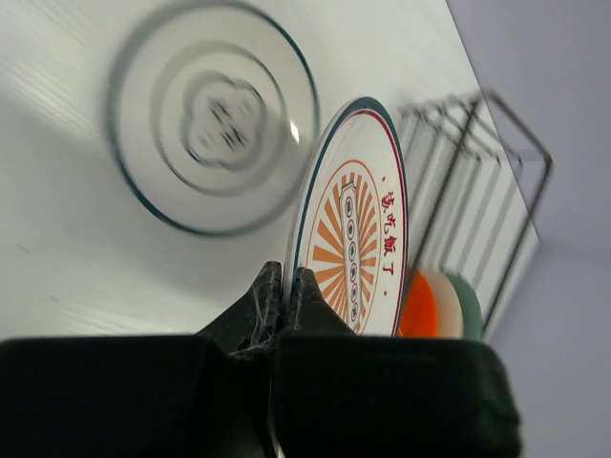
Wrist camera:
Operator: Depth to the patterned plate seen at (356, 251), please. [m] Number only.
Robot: 0.205
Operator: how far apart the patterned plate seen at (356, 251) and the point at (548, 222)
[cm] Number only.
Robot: 73.8
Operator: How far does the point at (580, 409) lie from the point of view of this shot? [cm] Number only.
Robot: 75.9
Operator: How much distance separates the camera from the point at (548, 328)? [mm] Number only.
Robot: 855
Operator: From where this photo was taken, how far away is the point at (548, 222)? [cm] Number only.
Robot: 76.5
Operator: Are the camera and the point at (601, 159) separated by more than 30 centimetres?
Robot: Yes
